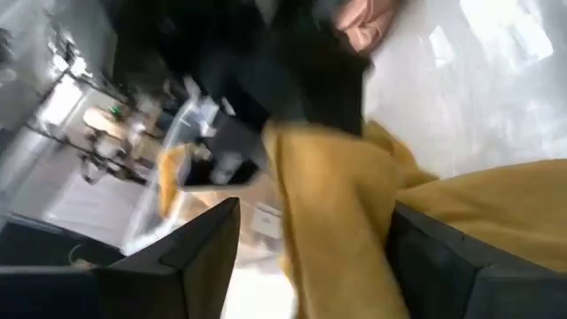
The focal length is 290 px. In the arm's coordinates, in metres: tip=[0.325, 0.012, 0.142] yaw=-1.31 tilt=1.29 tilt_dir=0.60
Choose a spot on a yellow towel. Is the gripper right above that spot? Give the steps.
Yellow towel: pixel (337, 204)
Where the gripper would land: (484, 300)
Gap right in the image: about 0.017 m, ignoring height (the point only appears left of the landing spot because of the viewpoint)
Gap up in the image: about -0.009 m, ignoring height (the point only appears above the landing spot because of the viewpoint)
Image right, in the arm's axes = (cos(yaw), sin(yaw)) = (cos(-1.31), sin(-1.31)) = (0.258, -0.966)
Image up, in the arm's axes = (-sin(yaw), cos(yaw)) = (0.966, 0.258)
Move = gap right * image right + gap up * image up = 0.017 * (0.258, -0.966) + (-0.009) * (0.966, 0.258) = (-0.004, -0.019) m
New position = tip + move = (0.325, 0.012) + (-0.004, -0.019) = (0.321, -0.007) m
Length of the move = sqrt((-0.004)^2 + (-0.019)^2) = 0.019 m
Lined up (within 0.02 m)? 0.019 < 0.02, so yes
